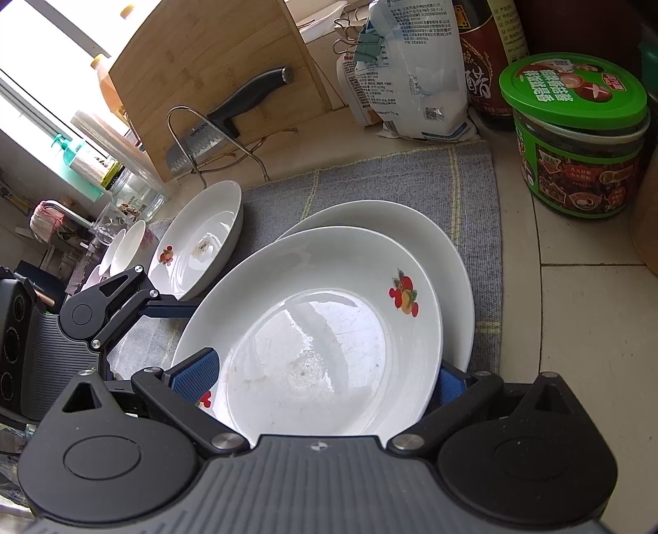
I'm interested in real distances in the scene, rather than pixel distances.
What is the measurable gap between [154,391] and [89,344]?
0.508 ft

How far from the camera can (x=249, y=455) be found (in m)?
0.053

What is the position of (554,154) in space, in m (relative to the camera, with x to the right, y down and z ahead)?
(0.131, -0.071, 0.121)

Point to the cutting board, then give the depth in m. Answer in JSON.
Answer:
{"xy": [214, 69], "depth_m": 0.283}

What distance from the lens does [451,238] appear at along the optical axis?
19.4cm

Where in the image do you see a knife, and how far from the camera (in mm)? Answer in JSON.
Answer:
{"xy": [226, 120], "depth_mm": 316}

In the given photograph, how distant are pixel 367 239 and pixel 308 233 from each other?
0.133ft

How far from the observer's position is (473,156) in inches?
8.34

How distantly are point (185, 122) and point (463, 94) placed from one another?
348 mm

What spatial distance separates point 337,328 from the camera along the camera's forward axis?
0.173 metres

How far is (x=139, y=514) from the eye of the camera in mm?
31

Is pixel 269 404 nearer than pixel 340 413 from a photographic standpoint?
No

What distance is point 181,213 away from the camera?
407 mm

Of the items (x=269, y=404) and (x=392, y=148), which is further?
(x=392, y=148)

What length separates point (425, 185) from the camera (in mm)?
227

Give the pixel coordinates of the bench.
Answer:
(583, 311)

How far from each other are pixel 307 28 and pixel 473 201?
0.271 m

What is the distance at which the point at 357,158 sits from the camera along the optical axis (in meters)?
0.296

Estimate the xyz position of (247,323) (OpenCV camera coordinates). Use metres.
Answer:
(-0.048, 0.028, 0.204)

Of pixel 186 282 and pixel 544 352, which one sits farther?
pixel 186 282
